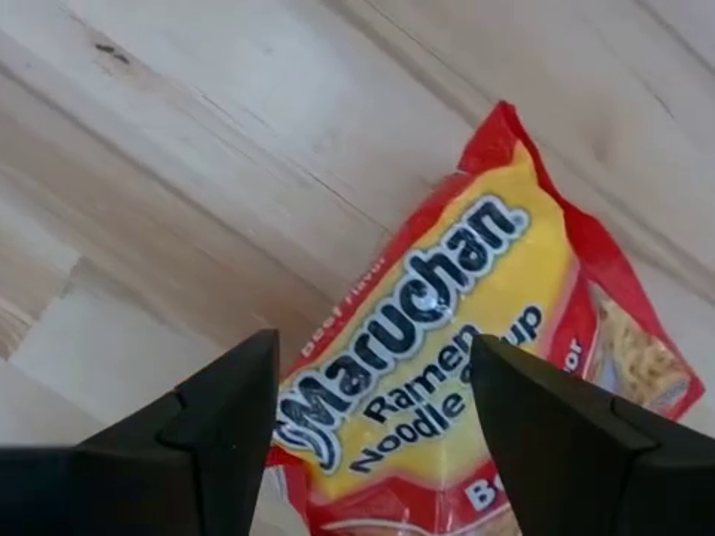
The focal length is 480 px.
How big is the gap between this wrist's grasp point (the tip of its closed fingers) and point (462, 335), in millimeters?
26

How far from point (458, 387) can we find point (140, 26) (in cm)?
14.6

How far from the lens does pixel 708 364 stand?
0.647 feet

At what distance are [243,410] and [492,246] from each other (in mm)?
81

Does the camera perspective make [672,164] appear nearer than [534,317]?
No

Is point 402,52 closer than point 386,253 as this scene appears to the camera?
No

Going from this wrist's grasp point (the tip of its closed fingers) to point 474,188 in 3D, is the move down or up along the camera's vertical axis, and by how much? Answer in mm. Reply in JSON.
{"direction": "up", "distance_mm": 40}

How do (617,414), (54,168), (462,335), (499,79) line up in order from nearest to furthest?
(617,414) → (462,335) → (54,168) → (499,79)

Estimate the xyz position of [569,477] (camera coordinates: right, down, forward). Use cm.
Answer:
(3.0, 3.0, 7.1)

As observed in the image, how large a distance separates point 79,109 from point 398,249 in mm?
113

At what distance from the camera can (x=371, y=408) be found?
12.4 cm

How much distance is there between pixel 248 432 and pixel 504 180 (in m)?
0.091

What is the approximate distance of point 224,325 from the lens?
0.165 meters

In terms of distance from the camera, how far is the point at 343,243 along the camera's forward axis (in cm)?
16.9

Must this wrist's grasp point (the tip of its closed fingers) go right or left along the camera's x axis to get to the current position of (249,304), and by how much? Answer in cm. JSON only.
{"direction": "left", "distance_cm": 4.2}

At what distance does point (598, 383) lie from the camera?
141 mm

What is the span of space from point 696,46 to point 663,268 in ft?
0.268

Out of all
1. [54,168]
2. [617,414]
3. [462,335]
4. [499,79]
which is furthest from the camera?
[499,79]

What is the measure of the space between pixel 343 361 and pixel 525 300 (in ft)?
0.166

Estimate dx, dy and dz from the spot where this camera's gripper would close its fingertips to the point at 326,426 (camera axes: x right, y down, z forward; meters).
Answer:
(-0.013, 0.022, 0.016)

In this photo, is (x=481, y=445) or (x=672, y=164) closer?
(x=481, y=445)

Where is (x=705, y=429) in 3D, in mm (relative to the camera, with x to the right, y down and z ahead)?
(139, 65, 200)

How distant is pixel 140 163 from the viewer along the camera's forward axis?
0.156 m

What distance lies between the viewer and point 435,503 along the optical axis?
132mm

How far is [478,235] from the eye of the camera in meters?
0.129

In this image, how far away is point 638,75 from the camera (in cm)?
18.0

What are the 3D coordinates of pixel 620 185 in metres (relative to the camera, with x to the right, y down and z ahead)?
(0.097, -0.031, 0.183)
